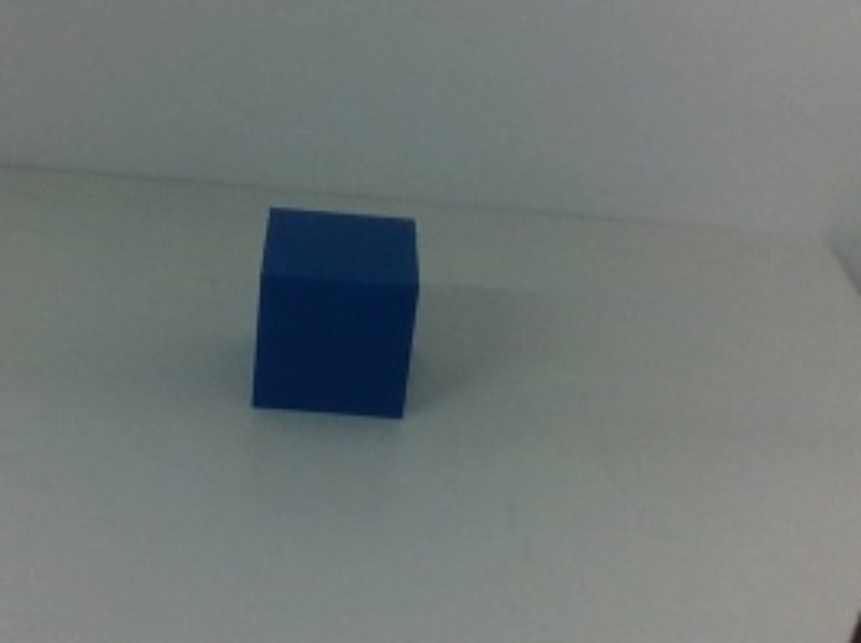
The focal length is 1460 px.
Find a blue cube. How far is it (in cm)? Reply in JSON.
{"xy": [336, 313], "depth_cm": 46.7}
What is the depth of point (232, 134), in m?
0.637
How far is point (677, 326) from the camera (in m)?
0.569
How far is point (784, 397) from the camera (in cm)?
52.9
